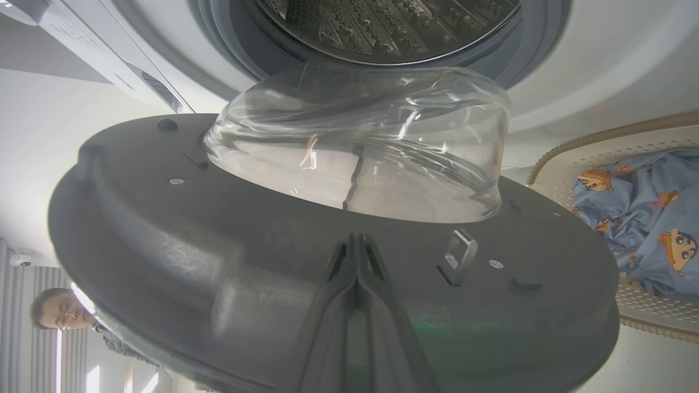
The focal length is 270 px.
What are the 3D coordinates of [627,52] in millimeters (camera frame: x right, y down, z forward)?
(222, -116, 196)

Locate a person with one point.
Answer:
(59, 313)

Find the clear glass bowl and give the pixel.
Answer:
(360, 142)

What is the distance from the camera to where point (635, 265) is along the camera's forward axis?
13.28 inches

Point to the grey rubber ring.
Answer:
(229, 43)

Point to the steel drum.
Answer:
(382, 22)

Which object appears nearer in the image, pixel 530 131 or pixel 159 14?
pixel 159 14

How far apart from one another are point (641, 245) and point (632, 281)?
50mm

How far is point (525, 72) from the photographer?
253 mm

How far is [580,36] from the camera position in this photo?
19.0cm

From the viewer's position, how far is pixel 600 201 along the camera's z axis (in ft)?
1.23

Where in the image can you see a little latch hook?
(460,248)

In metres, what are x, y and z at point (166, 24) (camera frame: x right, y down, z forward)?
(-0.162, -0.157, 0.233)

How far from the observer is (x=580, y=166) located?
38.7 centimetres

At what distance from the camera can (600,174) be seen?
37.3 cm

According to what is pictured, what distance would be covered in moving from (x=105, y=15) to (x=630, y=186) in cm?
63.4

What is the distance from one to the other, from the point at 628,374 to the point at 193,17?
0.68m

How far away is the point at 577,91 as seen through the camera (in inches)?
10.46

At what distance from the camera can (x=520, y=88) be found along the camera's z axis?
0.28 meters

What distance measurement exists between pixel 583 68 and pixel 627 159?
0.647 feet
